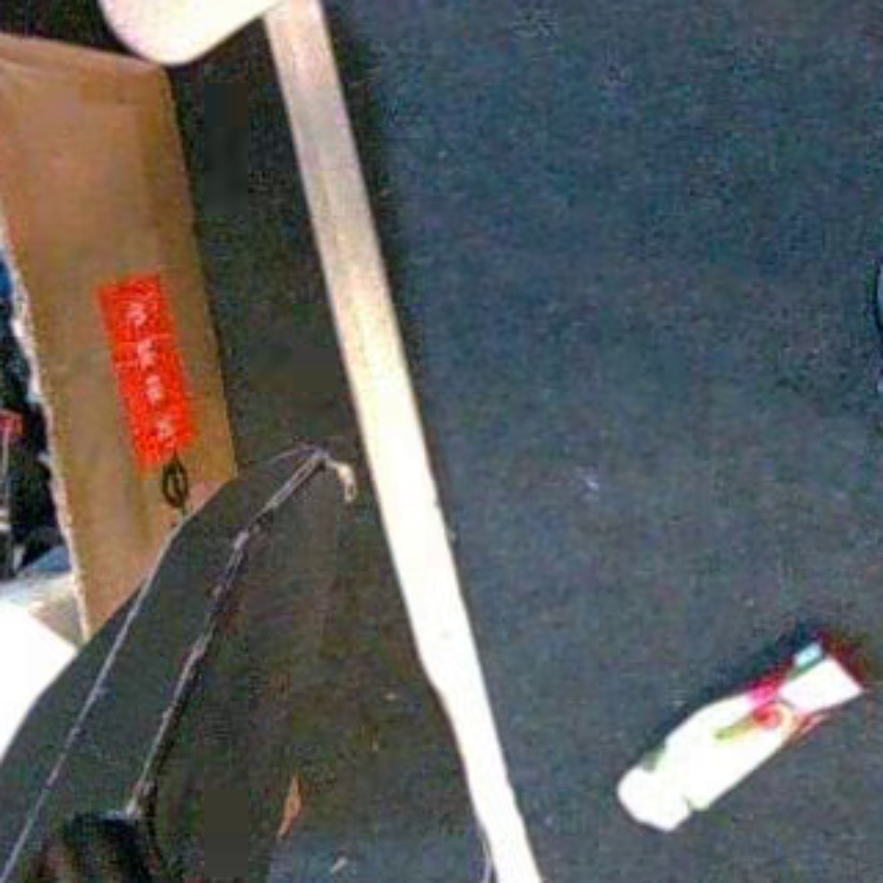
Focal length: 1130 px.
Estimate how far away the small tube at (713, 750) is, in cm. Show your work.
Physical size ≈ 16.0 cm
Endpoints: (630, 813), (846, 650)
Apparent size = √((846 - 630)² + (813 - 650)²) = 271 px
Distance = focal length × physical size / apparent size = 1130 × 16.0 / 271 = 66.7 cm
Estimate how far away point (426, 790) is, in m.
0.685
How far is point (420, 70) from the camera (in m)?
0.627
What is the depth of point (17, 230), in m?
0.478
